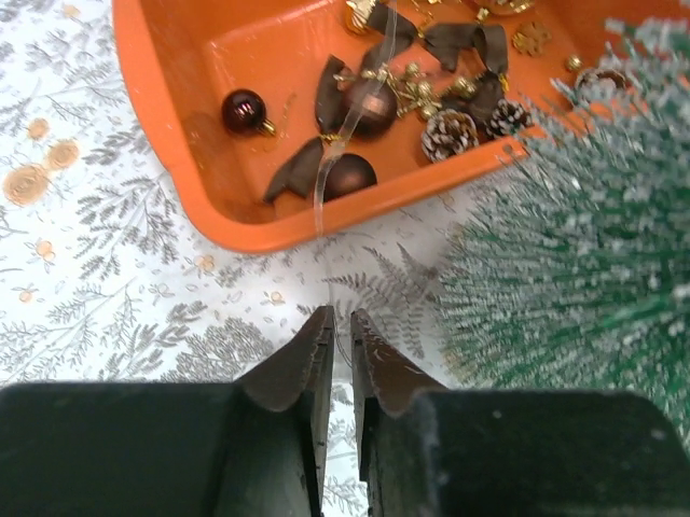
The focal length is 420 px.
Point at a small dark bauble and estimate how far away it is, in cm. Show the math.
Location: (380, 107)
Opposite edges: (349, 88), (389, 127)
Apparent size = √((389 − 349)² + (127 − 88)²) = 56 px
Physical size ≈ 4.4 cm
Depth = focal length × physical size ÷ apparent size = 420 × 4.4 ÷ 56 = 33.0 cm
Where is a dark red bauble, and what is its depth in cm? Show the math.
Location: (243, 108)
Opposite edges: (221, 111), (265, 111)
Apparent size = 265 − 221 = 44 px
Physical size ≈ 3.6 cm
Depth = focal length × physical size ÷ apparent size = 420 × 3.6 ÷ 44 = 34.4 cm
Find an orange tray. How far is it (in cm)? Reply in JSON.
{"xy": [188, 53], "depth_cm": 34.1}
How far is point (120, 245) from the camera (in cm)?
35.4
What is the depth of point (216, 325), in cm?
33.4
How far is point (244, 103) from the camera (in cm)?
34.0
